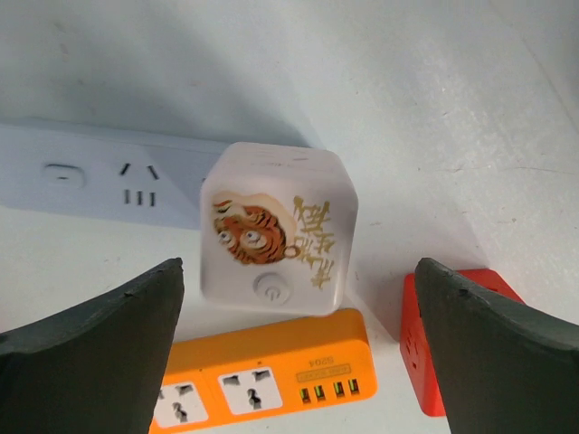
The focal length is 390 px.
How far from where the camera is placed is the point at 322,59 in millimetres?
197

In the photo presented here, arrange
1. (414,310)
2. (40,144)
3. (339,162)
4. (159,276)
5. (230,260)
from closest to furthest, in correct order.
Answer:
(159,276)
(230,260)
(339,162)
(40,144)
(414,310)

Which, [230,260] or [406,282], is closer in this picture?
[230,260]

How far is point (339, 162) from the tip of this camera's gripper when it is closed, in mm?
51

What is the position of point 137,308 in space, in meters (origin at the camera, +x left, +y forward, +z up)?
(0.041, 0.107, -0.025)

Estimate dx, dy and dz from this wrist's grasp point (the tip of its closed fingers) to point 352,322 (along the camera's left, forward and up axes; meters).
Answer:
(-0.036, 0.094, -0.047)

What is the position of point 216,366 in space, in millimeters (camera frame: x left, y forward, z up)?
(44, 238, -91)

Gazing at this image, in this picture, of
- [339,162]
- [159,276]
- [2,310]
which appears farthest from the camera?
[2,310]

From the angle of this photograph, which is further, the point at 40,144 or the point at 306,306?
the point at 40,144

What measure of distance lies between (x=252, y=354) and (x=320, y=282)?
113 millimetres

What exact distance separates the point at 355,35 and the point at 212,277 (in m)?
0.137

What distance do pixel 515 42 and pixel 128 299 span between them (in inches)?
8.35

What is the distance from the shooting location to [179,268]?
0.474 feet

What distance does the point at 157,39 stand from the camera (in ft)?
0.640

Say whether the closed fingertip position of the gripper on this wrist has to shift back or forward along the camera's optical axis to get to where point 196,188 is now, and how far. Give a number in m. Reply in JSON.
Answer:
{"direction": "forward", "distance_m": 0.047}

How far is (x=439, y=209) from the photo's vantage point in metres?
0.229

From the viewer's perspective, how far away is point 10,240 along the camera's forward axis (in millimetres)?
240

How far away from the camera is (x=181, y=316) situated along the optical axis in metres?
0.259

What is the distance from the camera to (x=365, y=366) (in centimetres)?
23.5

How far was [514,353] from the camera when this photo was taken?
0.078 meters

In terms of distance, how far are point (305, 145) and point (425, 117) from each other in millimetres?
67

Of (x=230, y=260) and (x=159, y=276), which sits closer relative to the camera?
(x=159, y=276)

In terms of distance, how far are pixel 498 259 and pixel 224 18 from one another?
0.696ft

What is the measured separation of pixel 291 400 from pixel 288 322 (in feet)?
0.160

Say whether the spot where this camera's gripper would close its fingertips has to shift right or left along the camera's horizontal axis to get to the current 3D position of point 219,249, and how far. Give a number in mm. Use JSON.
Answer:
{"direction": "left", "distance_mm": 30}

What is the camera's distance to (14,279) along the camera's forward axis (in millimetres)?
250

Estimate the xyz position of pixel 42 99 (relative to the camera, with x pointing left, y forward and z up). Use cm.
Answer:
(12.9, 20.7, 6.1)
